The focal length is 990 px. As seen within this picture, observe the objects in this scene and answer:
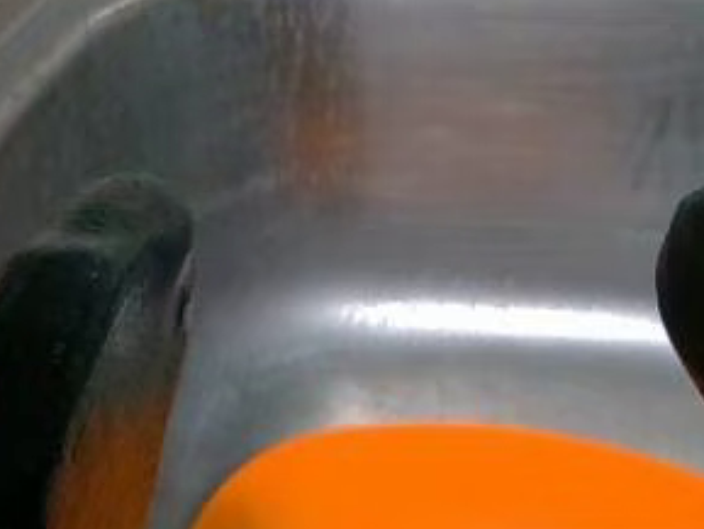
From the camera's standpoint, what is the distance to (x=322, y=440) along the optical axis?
0.363 m

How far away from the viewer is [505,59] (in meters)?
0.403

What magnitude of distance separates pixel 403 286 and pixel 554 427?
8.9cm

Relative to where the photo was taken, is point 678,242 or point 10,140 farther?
point 10,140

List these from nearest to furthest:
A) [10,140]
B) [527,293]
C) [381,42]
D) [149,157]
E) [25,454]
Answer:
[25,454], [10,140], [149,157], [381,42], [527,293]

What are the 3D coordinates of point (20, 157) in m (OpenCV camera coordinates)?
(-0.089, -0.029, 0.260)

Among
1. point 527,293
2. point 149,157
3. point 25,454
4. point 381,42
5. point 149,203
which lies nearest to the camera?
point 25,454

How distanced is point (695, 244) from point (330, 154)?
32.2cm

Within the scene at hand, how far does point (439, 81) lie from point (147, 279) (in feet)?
1.107

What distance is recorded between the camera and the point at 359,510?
1.133ft

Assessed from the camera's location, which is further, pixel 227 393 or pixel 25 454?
pixel 227 393

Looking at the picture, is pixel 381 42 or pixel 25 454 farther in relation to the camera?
pixel 381 42

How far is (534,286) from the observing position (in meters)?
0.455

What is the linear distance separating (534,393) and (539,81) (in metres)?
0.136

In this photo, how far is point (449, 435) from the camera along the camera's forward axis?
1.213 feet

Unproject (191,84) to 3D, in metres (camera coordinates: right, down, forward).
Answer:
(-0.060, -0.068, 0.360)

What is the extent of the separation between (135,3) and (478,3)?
141 mm

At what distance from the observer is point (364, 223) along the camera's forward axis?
0.433 metres

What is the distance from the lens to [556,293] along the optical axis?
1.497ft

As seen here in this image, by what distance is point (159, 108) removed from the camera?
348 mm

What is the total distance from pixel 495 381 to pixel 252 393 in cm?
10.8

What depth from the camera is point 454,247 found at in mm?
445

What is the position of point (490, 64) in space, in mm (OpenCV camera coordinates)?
(58, -85, 404)
